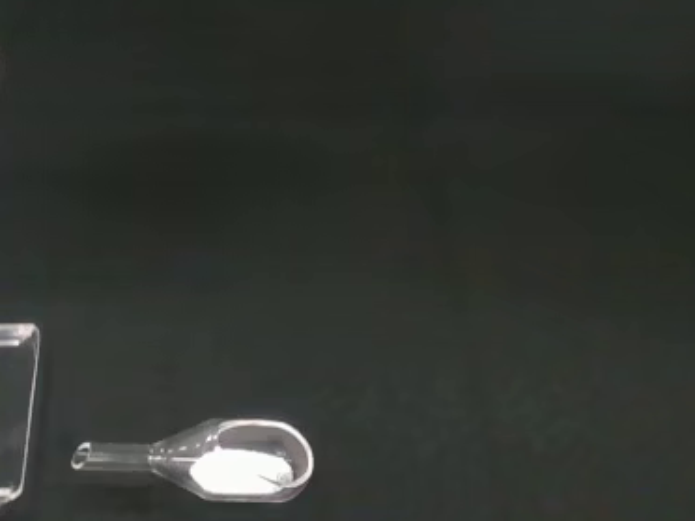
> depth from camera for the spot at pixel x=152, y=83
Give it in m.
About 0.697 metres
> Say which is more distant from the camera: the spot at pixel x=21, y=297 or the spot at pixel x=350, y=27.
The spot at pixel x=350, y=27
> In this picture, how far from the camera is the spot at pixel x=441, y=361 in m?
About 0.575 metres
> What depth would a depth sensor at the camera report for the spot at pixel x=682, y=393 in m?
About 0.580 metres
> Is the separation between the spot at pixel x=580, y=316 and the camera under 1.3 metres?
Yes
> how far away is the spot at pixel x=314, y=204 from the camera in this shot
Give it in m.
About 0.640 metres
